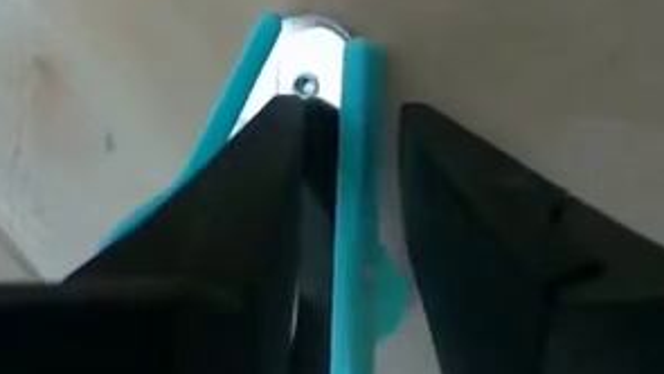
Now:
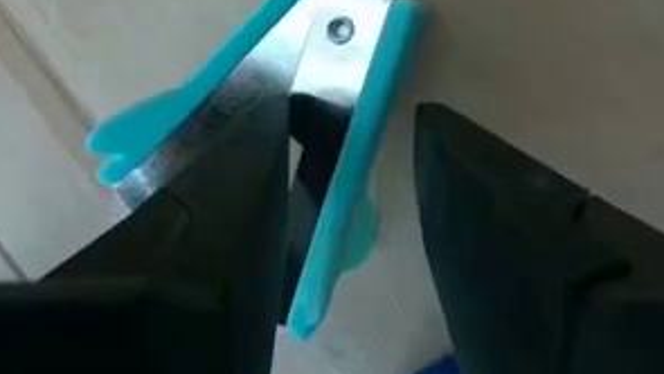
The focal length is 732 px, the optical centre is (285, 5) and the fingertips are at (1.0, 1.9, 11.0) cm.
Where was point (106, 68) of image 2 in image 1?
[72, 252]
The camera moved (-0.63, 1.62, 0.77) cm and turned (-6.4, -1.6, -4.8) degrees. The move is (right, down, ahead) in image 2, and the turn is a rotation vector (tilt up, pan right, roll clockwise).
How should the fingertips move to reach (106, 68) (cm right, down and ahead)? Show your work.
Same point in image 1: (72, 252)
Lens distortion: small
With the camera's turn undone = (72, 252) rotated by (6.4, 1.6, 4.8) degrees = (84, 145)
Shift in y = 145 − 68 = 77 px
Pixels from centre = 145 − 5 = 140 px
Depth = (focal length × move down − pixels from centre × move ahead) ÷ shift = (732 × 1.62 − 140 × 0.77) ÷ 77 = (1185.84 − 107.8) ÷ 77 = 1078.04 ÷ 77 = 14.0 cm
Right of the camera = (x − centre x) × depth ÷ focal length = (106 − 285) × 14.0 ÷ 732 = -3.4 cm
Down from the camera = (y − centre y) × depth ÷ focal length = (68 − 5) × 14.0 ÷ 732 = 1.2 cm
Offset = (right, down, depth) − fingertips = (-3.4, 1.2, 14.0) − (1.0, 1.9, 11.0) = (-4.4, -0.7, 3.0) cm
Between the fingers? no
